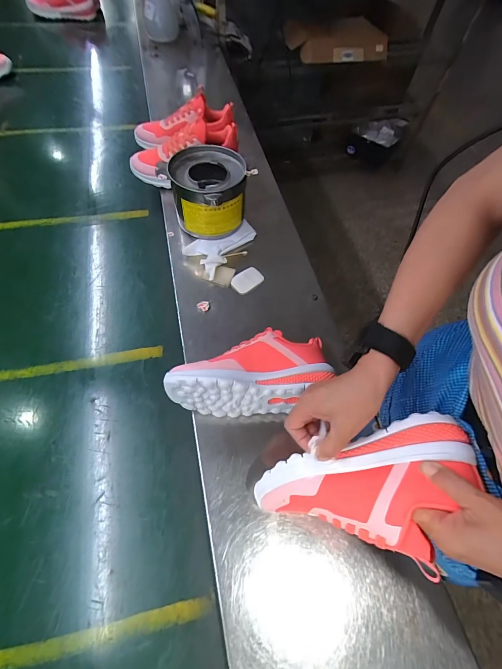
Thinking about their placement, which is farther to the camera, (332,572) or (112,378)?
(112,378)

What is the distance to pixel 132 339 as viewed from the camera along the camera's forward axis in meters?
0.55

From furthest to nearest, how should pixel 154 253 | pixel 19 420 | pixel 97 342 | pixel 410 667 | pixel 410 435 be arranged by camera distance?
pixel 154 253
pixel 97 342
pixel 19 420
pixel 410 667
pixel 410 435

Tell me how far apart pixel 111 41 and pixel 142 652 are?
1.60 metres

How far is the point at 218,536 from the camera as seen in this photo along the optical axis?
0.39 meters

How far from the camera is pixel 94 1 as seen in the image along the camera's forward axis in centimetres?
109.4

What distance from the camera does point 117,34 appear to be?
3.550 ft

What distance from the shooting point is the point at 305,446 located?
0.35 m

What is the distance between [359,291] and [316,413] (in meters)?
1.28

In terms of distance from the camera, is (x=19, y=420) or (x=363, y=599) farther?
(x=19, y=420)

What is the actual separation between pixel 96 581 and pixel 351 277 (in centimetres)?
145.6

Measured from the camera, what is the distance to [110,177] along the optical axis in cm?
73.7

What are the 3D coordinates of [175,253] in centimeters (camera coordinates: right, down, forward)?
(-14.8, -15.9, 61.3)

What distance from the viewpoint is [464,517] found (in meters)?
0.26

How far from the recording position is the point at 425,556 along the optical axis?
27.9 centimetres

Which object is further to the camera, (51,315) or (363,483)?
(51,315)

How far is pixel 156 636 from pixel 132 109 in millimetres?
1181

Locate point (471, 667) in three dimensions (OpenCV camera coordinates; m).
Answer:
(0.242, 0.366, 0.345)

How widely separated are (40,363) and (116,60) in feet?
3.69

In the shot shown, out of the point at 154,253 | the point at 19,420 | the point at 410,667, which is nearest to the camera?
the point at 410,667

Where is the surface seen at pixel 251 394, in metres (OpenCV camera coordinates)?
(0.000, 0.078, 0.409)

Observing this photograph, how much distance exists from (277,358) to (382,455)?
0.584 feet

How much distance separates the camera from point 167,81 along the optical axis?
1.04 m
